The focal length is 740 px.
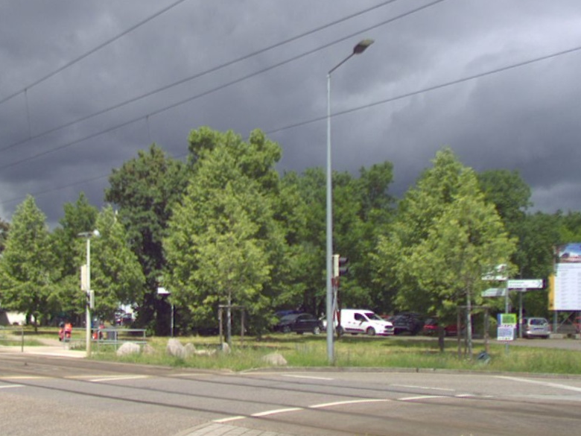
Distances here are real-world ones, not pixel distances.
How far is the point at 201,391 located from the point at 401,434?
587 centimetres

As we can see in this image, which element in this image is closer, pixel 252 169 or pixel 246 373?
pixel 246 373

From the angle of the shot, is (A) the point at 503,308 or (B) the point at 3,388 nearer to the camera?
(B) the point at 3,388

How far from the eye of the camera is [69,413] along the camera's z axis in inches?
411

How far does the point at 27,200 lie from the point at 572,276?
37.0 metres

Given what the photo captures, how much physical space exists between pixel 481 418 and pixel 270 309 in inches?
975

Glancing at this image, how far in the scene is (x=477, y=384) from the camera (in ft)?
60.9

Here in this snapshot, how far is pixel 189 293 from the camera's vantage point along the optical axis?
3272 cm

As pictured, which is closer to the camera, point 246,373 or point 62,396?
point 62,396

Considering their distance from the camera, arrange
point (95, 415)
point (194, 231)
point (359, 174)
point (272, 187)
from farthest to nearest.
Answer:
point (359, 174)
point (272, 187)
point (194, 231)
point (95, 415)

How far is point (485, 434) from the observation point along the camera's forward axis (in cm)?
922

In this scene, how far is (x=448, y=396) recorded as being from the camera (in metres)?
14.3

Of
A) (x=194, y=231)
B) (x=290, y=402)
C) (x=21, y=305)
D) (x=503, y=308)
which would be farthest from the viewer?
(x=21, y=305)

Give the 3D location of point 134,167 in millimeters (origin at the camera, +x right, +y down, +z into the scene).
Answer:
(-9999, -3246, 47379)

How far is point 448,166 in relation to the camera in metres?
33.3

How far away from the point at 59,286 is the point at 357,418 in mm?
40040

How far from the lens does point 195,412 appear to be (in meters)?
10.9

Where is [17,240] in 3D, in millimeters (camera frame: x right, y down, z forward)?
(-17760, 1238, 46600)

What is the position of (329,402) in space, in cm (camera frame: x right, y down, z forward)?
(64, 299, 1252)

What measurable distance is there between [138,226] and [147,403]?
3329cm

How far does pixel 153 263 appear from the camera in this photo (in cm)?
4469

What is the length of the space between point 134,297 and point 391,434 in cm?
3702

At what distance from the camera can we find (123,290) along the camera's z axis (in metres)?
39.3
